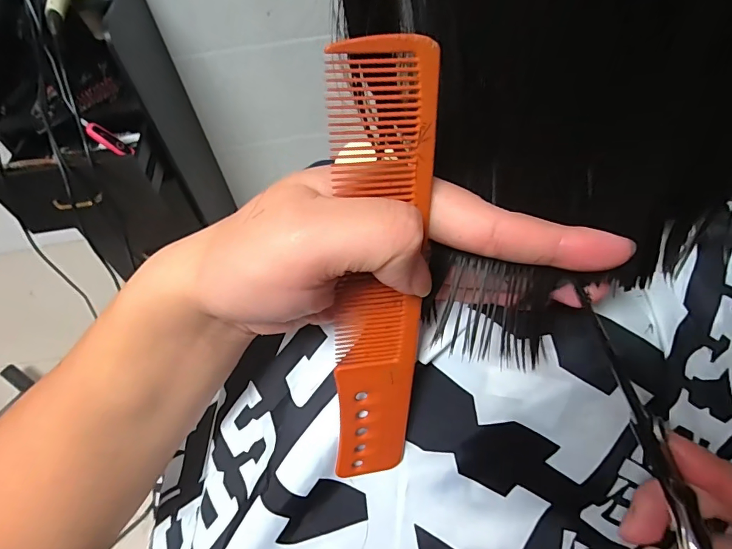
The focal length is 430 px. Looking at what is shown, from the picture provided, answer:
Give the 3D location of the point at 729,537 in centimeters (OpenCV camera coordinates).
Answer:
(14.8, 10.7, 17.2)

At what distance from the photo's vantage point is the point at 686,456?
16.1 cm

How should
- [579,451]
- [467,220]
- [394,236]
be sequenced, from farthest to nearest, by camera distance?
1. [579,451]
2. [467,220]
3. [394,236]

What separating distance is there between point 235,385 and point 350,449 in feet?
0.298

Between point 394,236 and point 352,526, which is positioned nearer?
point 394,236

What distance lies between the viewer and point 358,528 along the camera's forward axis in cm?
21.2

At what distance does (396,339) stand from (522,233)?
6.3 centimetres

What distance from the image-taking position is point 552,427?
0.632 ft

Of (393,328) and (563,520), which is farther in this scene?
(563,520)

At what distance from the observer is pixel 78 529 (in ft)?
0.720

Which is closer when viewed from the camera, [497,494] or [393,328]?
[393,328]

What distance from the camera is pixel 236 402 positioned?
0.243m

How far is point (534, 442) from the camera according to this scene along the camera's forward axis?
0.654ft

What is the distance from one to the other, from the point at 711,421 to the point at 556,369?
7.9 cm

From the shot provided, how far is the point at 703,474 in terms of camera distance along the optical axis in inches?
6.17

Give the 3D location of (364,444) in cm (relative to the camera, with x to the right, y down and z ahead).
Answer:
(0.0, 7.9, 19.7)

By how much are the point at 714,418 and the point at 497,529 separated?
114mm

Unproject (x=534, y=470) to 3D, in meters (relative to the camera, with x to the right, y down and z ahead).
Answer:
(0.082, 0.095, 0.205)

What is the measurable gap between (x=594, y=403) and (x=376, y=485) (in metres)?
0.110

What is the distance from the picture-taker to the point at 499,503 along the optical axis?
8.34 inches

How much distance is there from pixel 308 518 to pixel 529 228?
0.171 meters

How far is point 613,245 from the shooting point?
0.140 metres

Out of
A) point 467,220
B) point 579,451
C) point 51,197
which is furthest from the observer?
point 51,197
